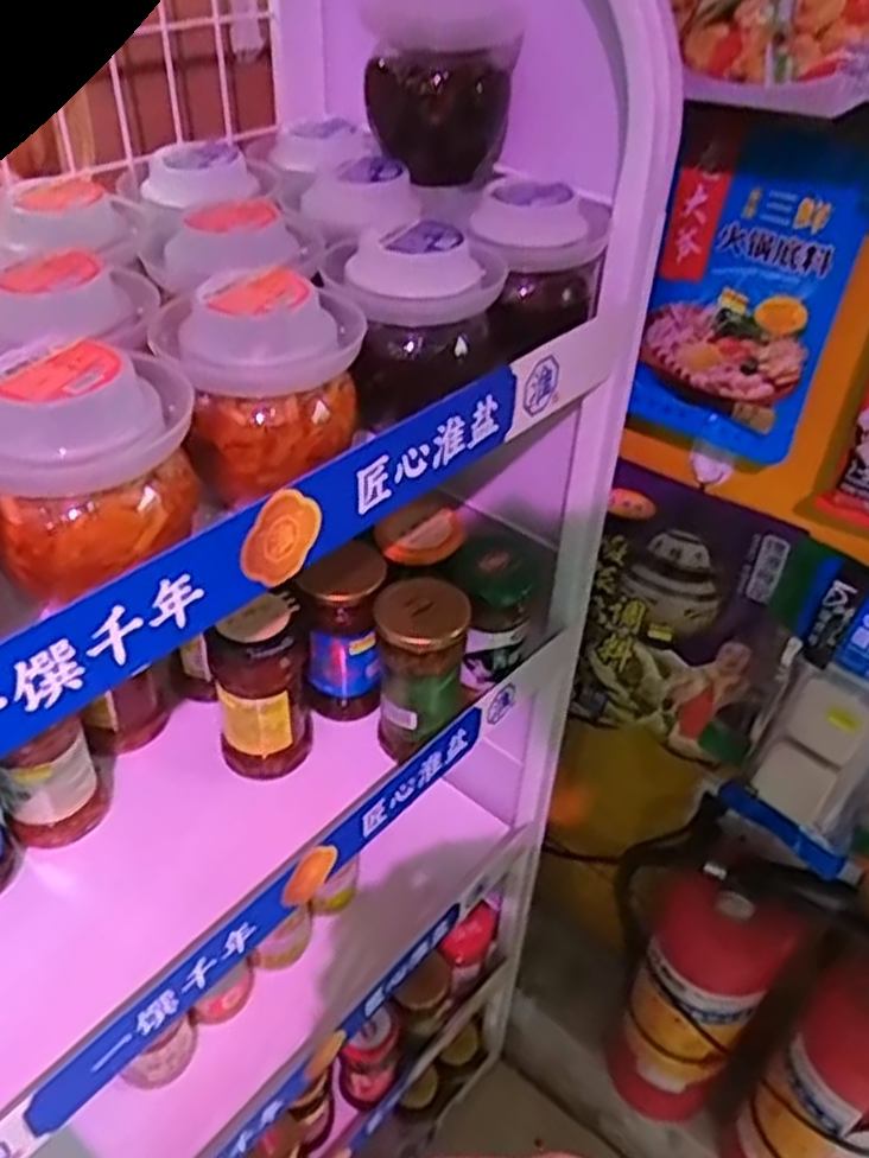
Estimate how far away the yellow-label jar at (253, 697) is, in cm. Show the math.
Edge pixels: (255, 599), (281, 777)
True size: about 12.5 cm
Size in the image = sqrt((281 - 255)^2 + (777 - 599)^2) = 180 px
Focal length: about 930 px
Distance = focal length * true size / size in the image = 930 * 12.5 / 180 = 64.6 cm
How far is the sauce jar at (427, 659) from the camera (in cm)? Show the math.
Edge pixels: (408, 577), (407, 759)
True size: about 12.9 cm
Size in the image = sqrt((408 - 407)^2 + (759 - 577)^2) = 182 px
Distance = focal length * true size / size in the image = 930 * 12.9 / 182 = 65.9 cm
